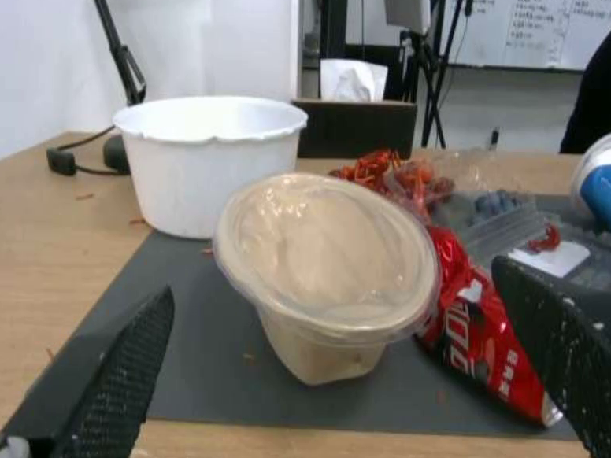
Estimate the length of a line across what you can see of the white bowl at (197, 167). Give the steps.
Physical size ≈ 17.8 cm
Edge pixels: (130, 167), (294, 167)
Size in pixels = 294 - 130 = 164 px
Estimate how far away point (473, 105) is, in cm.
275.3
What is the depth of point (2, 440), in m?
0.07
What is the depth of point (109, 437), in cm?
8.1
